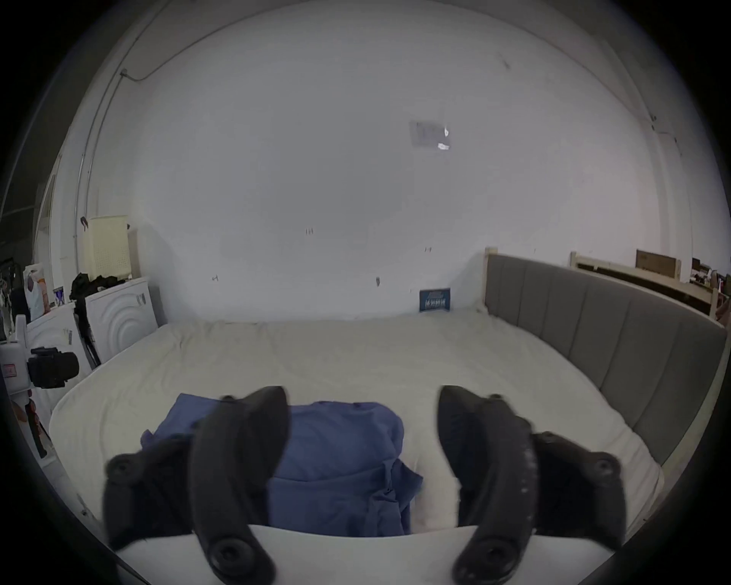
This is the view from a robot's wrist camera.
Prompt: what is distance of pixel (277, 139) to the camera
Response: 93.4 centimeters, roughly.

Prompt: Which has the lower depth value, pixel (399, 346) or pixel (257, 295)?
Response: The closer one is pixel (399, 346).

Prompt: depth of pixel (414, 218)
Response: Its depth is about 106.0 centimeters.

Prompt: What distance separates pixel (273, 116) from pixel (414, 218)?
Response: Just about 101.2 centimeters.

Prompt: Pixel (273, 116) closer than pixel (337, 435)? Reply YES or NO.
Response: NO.

